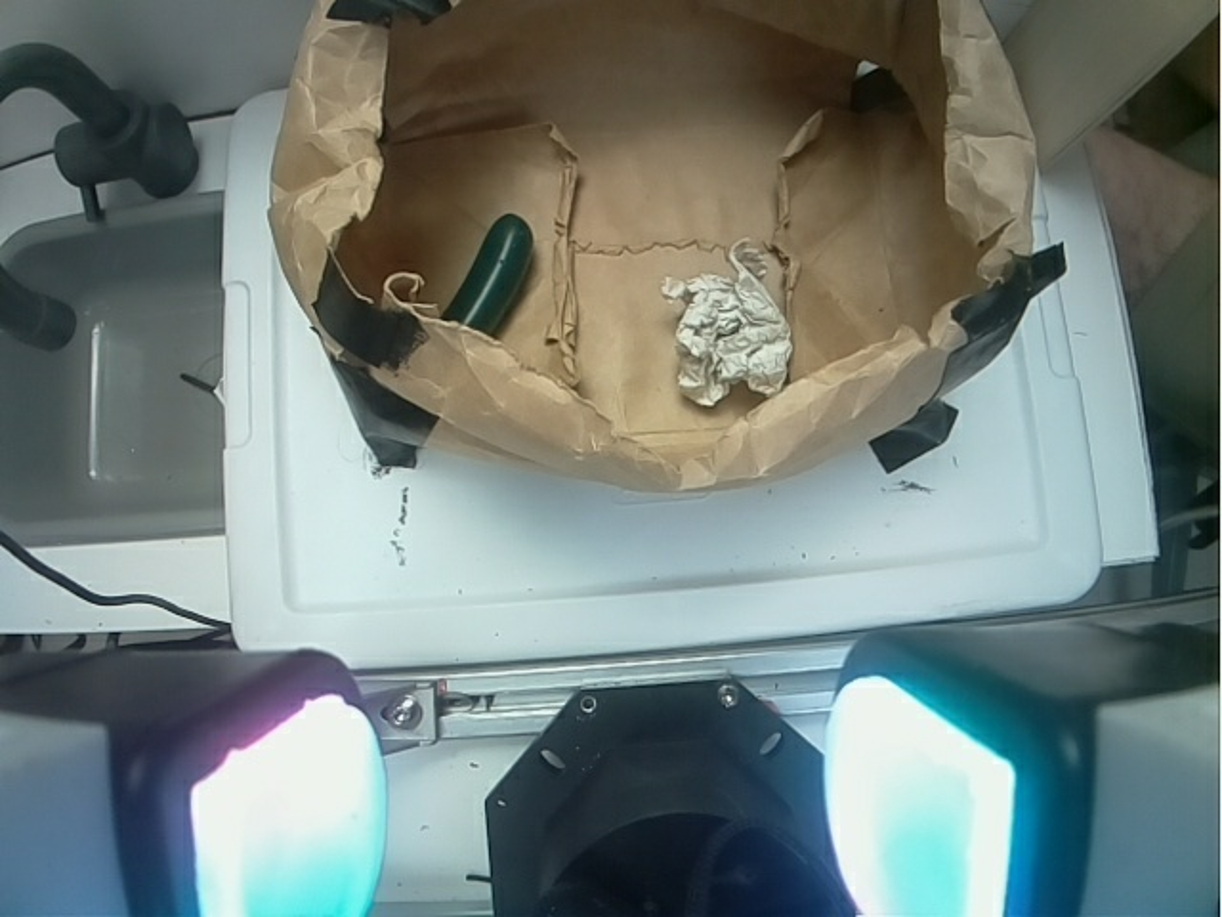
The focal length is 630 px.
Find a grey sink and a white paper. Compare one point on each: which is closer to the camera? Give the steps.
Grey sink: at (104, 365), depth: about 39.3 cm
White paper: at (728, 335), depth: about 26.8 cm
Depths: 26.8 < 39.3
Closer: white paper
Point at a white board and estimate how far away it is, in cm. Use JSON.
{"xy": [669, 554], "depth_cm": 29.1}
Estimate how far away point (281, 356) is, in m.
0.305
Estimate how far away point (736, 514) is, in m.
0.292
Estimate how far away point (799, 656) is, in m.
0.281
